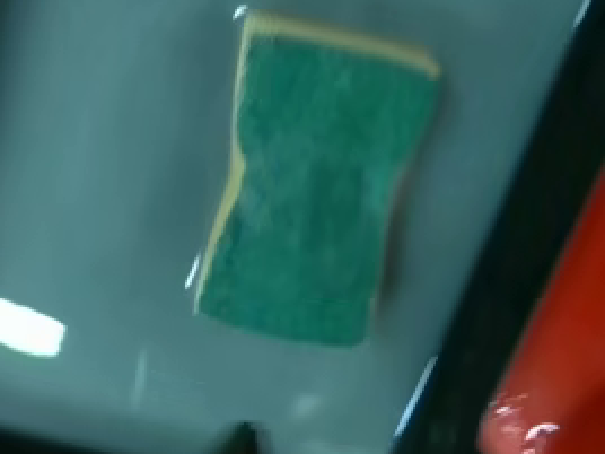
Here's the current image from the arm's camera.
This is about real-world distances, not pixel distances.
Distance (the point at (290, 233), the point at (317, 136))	30 mm
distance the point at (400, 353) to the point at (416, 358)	6 mm
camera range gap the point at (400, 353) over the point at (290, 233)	44 mm
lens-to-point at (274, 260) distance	217 mm
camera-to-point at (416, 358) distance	257 mm
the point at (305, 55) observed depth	194 mm
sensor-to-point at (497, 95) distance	225 mm
